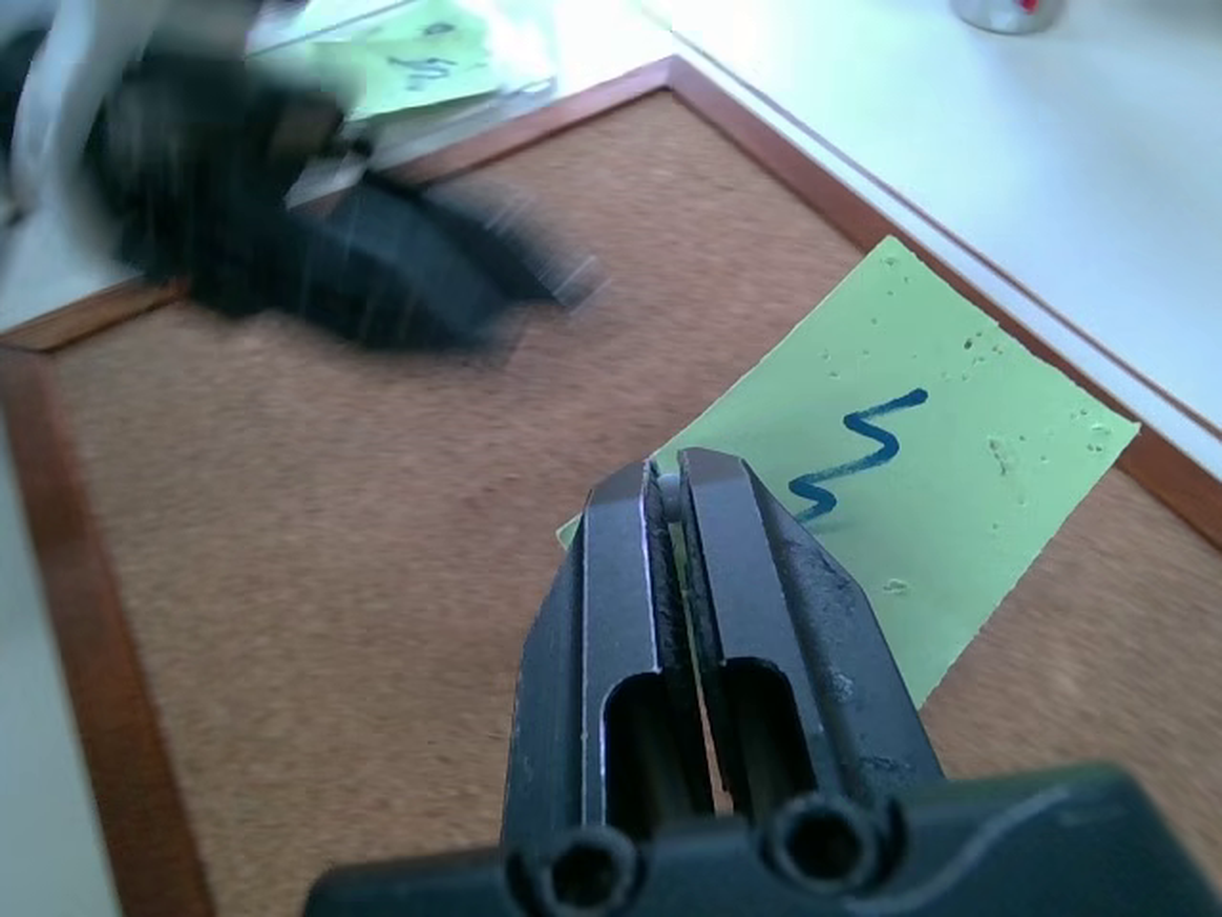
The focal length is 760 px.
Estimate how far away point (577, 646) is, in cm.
6.9
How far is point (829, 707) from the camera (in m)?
0.061
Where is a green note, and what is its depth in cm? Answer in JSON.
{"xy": [919, 478], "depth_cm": 11.3}
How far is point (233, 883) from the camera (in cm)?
17.0
